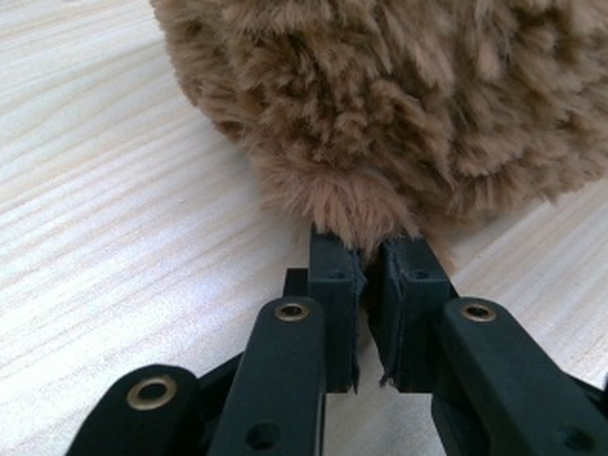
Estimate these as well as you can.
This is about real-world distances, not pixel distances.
As the crow flies, the spot at pixel <588, 422> to the spot at pixel <401, 436> is 6cm.
The z-distance from the camera to the spot at pixel <244, 232> is 13cm.
The spot at pixel <401, 436> is at a depth of 10cm.
The z-distance from the camera to the spot at pixel <289, 109> is 8cm.
Of the two, the spot at pixel <538, 297> and the spot at pixel <588, 422>, the farther is the spot at pixel <538, 297>.
Of the spot at pixel <67, 187> and the spot at pixel <265, 342>, the one nearer the lens is the spot at pixel <265, 342>.
The straight-line distance between the spot at pixel <244, 232> and the spot at pixel <265, 342> is 7cm.
